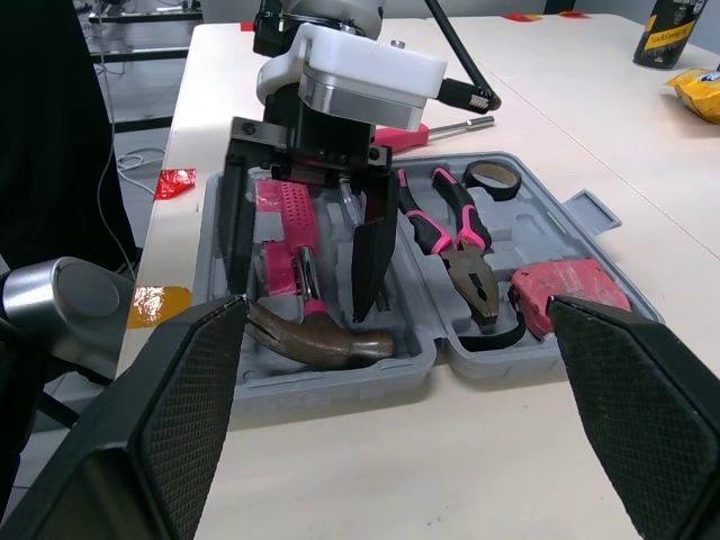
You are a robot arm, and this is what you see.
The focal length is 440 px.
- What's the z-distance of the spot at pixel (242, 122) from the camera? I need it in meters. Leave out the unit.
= 0.191
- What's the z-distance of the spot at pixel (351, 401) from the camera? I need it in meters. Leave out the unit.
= 0.216
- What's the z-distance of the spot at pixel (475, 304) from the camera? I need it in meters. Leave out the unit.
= 0.243
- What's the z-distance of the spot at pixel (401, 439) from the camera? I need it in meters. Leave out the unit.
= 0.203
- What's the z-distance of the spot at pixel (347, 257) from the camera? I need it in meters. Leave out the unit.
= 0.277
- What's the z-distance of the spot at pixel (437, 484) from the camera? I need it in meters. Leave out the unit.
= 0.188
